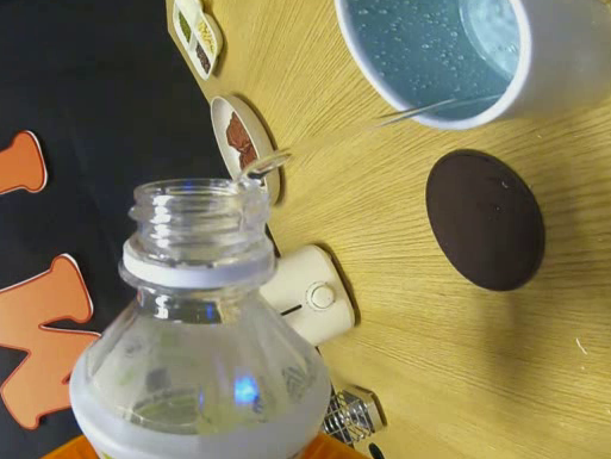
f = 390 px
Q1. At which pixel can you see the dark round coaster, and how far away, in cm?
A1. x=485, y=219, 22 centimetres

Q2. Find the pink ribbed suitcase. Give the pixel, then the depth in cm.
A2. This photo doesn't show any pink ribbed suitcase.

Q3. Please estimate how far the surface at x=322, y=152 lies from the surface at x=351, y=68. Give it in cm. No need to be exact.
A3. 11 centimetres

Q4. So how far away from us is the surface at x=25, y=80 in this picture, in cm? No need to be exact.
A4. 65 centimetres

